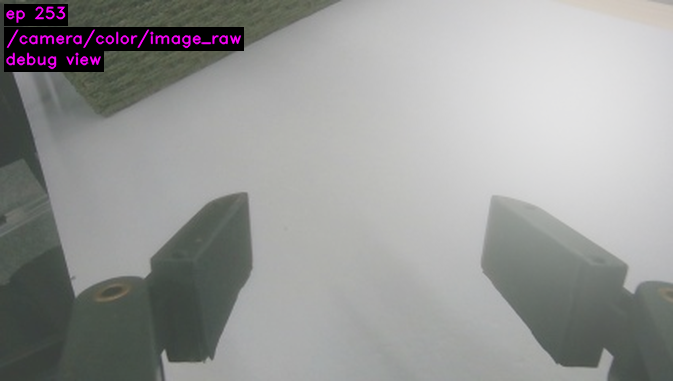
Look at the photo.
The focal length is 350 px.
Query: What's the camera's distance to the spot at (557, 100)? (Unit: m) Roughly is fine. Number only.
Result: 0.27
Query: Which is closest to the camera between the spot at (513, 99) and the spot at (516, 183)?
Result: spot at (516, 183)
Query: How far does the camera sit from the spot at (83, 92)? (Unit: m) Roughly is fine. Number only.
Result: 0.32
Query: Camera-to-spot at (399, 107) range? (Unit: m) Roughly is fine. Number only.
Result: 0.29
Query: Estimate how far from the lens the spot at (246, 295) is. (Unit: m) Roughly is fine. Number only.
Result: 0.20
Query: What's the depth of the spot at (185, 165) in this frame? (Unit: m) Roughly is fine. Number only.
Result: 0.28
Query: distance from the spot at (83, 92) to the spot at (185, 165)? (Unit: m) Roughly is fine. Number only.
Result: 0.14
